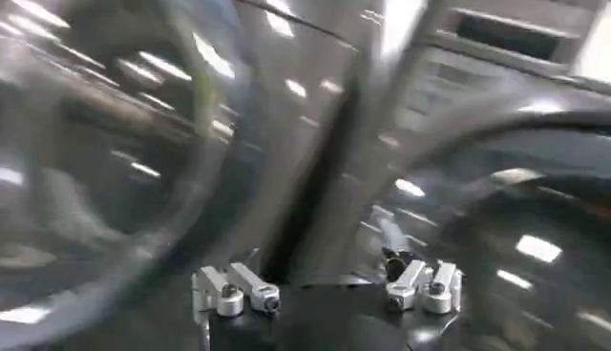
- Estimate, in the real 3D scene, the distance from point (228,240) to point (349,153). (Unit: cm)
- The distance is about 24.1 cm.
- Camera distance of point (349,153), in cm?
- Approximately 50.7 cm.
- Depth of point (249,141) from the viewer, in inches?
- Close to 20.0 in.
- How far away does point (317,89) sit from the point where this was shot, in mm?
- Looks like 507 mm.
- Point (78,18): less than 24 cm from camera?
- No
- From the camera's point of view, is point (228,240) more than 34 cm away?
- Yes
